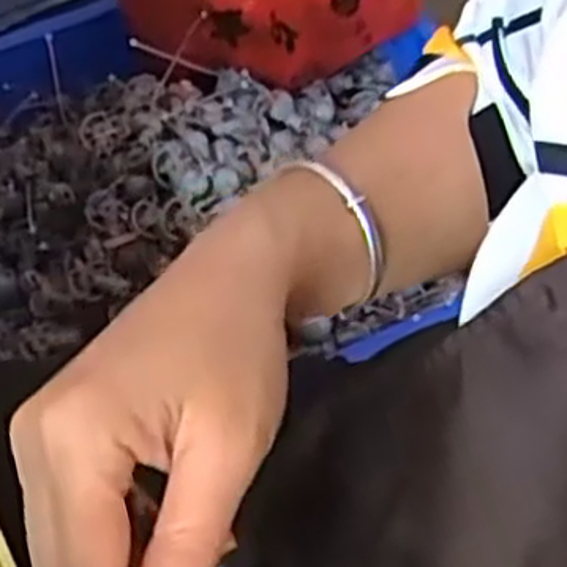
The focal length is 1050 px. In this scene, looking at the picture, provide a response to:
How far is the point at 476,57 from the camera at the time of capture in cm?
43.7

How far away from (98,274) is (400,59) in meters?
0.52

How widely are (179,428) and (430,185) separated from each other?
0.16 metres

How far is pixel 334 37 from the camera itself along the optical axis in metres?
1.04

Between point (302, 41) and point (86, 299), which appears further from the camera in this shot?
point (302, 41)

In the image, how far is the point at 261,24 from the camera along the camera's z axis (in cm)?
99.0

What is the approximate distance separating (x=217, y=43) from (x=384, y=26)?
0.648 ft

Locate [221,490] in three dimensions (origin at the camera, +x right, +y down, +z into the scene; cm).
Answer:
(-1.7, 5.6, 28.8)

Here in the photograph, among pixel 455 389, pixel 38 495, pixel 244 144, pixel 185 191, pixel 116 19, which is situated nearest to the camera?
pixel 38 495

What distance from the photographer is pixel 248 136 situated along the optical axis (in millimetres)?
1008

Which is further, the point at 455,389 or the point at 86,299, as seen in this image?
the point at 86,299

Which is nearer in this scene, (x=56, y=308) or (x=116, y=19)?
(x=56, y=308)

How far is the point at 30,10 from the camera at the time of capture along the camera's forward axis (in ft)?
4.08

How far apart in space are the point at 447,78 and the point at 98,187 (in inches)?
22.50

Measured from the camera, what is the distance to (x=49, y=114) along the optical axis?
1.14 metres

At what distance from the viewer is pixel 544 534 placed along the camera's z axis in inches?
11.02

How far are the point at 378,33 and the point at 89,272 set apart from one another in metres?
0.42

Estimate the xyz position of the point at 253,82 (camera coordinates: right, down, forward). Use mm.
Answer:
(-30, -201, 1046)

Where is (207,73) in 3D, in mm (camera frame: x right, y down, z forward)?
(-76, -210, 1042)

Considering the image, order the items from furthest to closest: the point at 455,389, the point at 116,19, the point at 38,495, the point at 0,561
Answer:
the point at 116,19 > the point at 0,561 > the point at 455,389 > the point at 38,495

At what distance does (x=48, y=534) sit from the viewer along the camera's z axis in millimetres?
286

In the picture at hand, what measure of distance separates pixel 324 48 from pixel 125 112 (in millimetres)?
210

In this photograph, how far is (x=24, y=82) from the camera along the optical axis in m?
1.09
